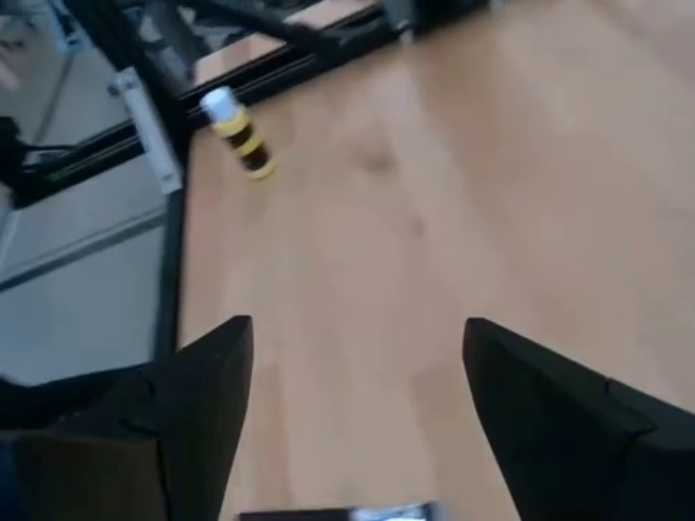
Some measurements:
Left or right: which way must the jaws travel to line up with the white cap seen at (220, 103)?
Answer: left
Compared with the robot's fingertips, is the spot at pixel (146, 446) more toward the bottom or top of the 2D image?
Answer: bottom
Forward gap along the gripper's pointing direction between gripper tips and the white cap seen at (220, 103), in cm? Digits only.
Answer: 37.4
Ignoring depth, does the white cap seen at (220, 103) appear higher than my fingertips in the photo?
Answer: yes
